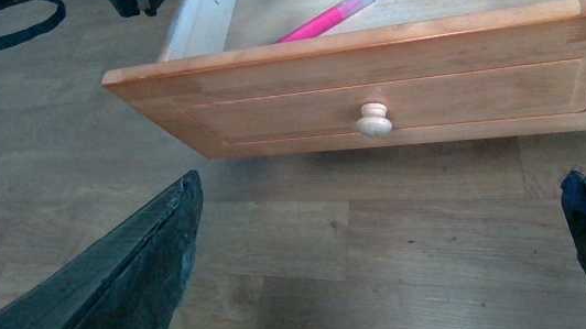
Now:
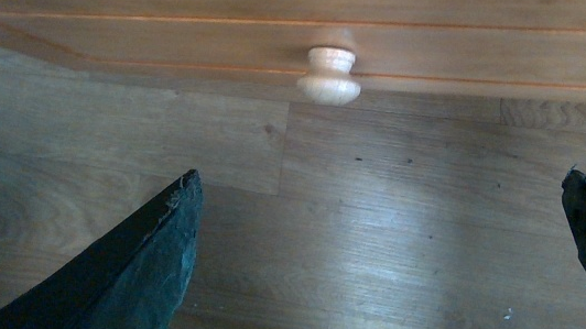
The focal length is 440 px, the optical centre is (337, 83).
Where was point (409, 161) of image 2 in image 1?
[454, 239]
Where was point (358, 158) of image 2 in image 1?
[410, 241]
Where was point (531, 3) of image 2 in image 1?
[457, 55]
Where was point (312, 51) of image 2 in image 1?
[362, 106]
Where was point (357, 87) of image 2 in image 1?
[390, 123]
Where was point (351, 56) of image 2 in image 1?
[384, 107]
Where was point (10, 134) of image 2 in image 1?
hidden
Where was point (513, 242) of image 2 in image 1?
[559, 302]
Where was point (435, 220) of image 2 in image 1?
[485, 289]
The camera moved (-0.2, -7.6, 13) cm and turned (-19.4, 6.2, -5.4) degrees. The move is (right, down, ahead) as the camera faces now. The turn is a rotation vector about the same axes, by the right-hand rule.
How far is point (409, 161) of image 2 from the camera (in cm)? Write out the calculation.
Same point in image 1: (454, 239)
Lens distortion: small
Without the rotation = (454, 239) rotated by (19.4, -6.2, 5.4) degrees = (391, 90)
Disparity in y = 90 - 161 = -71 px
Pixels from centre = 90 - 83 = 7 px
Depth = (focal length * move down - pixels from centre * move ahead) / disparity = (440 * (-7.6) - 7 * 13) / (-71) = (-3344 - 91) / (-71) = -3435 / (-71) = 48.4 cm
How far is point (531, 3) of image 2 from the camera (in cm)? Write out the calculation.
Same point in image 1: (457, 55)
Lens distortion: small
Without the rotation = (457, 55) rotated by (19.4, -6.2, 5.4) degrees = (424, -91)
Disparity in x = 424 - 531 = -107 px
Pixels from centre = 424 - 337 = 87 px
Depth = (focal length * move right - pixels from centre * move ahead) / disparity = (440 * (-0.2) - 87 * 13) / (-107) = (-88 - 1131) / (-107) = -1219 / (-107) = 11.4 cm
